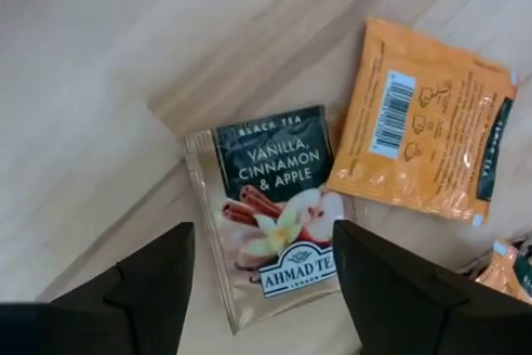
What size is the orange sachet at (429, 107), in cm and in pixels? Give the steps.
Actual span ~ 6.4 cm
Endpoints: (405, 207), (445, 45)
Apparent span = sqrt((445 - 405)**2 + (207 - 45)**2) = 167 px
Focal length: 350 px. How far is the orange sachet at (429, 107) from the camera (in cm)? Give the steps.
Distance from the camera = focal length * actual span / apparent span = 350 * 6.4 / 167 = 13.4 cm
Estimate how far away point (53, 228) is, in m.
0.118
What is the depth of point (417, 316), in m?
0.065
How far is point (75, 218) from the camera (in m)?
0.119
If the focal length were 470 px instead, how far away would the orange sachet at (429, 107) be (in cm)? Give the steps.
Distance from the camera = focal length * actual span / apparent span = 470 * 6.4 / 167 = 18.0 cm
